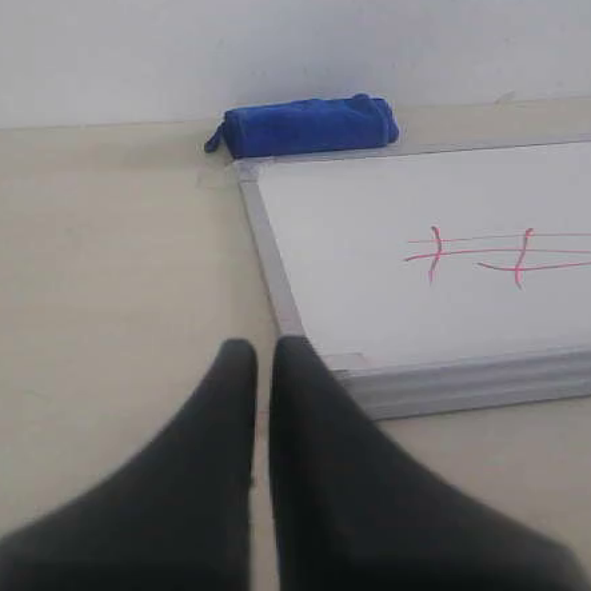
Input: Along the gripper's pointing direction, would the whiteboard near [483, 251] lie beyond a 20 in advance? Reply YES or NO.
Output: NO
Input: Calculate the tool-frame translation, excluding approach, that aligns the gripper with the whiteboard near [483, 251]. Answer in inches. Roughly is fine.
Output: 6 in right, then 4 in down
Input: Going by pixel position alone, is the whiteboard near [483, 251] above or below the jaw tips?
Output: above
